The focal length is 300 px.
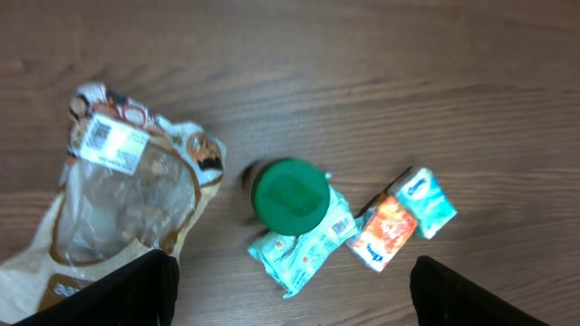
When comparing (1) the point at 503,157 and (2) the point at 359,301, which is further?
(1) the point at 503,157

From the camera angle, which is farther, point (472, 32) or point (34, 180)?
point (472, 32)

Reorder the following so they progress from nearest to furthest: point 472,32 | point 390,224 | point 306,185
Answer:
point 306,185 < point 390,224 < point 472,32

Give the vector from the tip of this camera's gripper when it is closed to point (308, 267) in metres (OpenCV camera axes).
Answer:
(0.020, 0.076, 0.217)

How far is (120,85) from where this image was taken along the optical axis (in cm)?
28.7

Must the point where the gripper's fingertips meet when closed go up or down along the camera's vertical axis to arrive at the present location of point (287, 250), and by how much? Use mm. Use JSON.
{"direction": "down", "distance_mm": 53}

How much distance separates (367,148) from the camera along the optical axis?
354 millimetres

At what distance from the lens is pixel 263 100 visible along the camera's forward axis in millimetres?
322

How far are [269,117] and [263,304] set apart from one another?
0.687ft

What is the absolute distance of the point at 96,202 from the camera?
0.260 meters

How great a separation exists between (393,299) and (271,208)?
23.7 centimetres

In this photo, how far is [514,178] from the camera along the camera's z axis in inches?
16.18

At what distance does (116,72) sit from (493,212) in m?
0.492

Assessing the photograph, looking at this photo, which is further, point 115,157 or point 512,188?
point 512,188

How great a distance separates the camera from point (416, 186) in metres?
0.340

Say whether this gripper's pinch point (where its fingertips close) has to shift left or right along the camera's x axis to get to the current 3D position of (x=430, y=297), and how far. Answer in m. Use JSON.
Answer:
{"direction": "right", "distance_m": 0.041}

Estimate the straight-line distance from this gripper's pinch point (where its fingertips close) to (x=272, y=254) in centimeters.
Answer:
20.2

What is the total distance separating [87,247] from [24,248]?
0.219ft

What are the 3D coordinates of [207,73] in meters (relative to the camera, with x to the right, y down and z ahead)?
(-0.087, -0.094, 0.307)

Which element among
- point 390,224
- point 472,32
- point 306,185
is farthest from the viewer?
point 472,32

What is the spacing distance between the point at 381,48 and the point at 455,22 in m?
0.116

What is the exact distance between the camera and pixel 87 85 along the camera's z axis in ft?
0.914

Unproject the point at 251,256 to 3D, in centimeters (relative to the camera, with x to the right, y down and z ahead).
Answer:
(-4.3, 10.2, 32.4)

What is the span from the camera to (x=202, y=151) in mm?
285

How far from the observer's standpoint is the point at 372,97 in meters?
0.354

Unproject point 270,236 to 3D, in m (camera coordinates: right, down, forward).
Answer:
(-0.021, 0.074, 0.299)

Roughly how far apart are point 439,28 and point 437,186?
203mm
